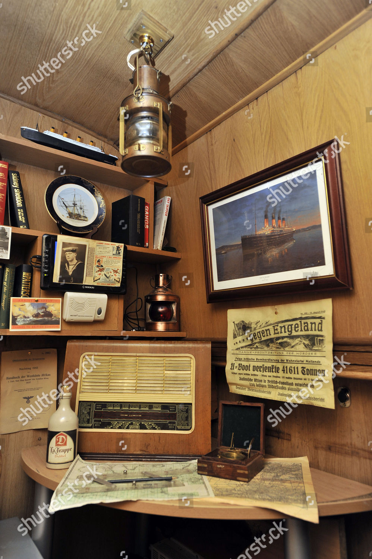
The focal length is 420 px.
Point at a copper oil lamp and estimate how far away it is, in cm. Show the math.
Pixel: (145, 119)
Opposite edges: (144, 33), (146, 177)
Apparent size = √((146 - 144)² + (177 - 33)²) = 144 px
True size ≈ 39.0 cm
Distance = focal length × true size / apparent size = 420 × 39.0 / 144 = 113.8 cm
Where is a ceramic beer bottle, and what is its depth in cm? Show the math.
Pixel: (62, 433)
Opposite edges: (59, 469), (67, 386)
Apparent size = √((67 - 59)² + (469 - 386)²) = 83 px
True size ≈ 22.7 cm
Distance = focal length × true size / apparent size = 420 × 22.7 / 83 = 114.9 cm
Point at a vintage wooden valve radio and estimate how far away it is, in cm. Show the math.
Pixel: (140, 397)
Opposite edges: (64, 378), (210, 407)
Apparent size = √((210 - 64)² + (407 - 378)²) = 149 px
True size ≈ 44.6 cm
Distance = focal length × true size / apparent size = 420 × 44.6 / 149 = 125.7 cm
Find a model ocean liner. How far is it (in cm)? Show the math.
Pixel: (66, 145)
Opposite edges: (21, 129), (116, 160)
Apparent size = √((116 - 21)² + (160 - 129)²) = 100 px
True size ≈ 34.2 cm
Distance = focal length × true size / apparent size = 420 × 34.2 / 100 = 143.6 cm
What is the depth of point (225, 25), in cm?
120.8
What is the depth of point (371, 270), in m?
1.07
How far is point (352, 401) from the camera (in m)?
1.10
